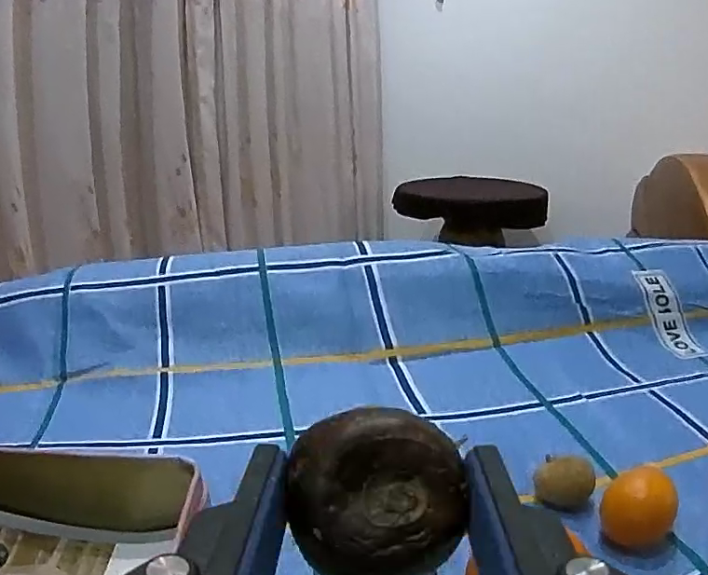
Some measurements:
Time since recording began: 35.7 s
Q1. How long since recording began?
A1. Recording began 35.7 s ago.

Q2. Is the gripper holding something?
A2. Yes, a dark round object.

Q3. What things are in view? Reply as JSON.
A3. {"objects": ["dark brown round object", "orange fruits", "small brownish-green fruit", "open container with pink edge", "blue checked cloth", "curtain", "dark-topped stool"]}

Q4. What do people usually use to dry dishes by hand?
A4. A tea towel.

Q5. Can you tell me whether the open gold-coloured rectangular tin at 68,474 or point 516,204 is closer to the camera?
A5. open gold-coloured rectangular tin at 68,474

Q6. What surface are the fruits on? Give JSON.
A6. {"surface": "blue checked cloth"}

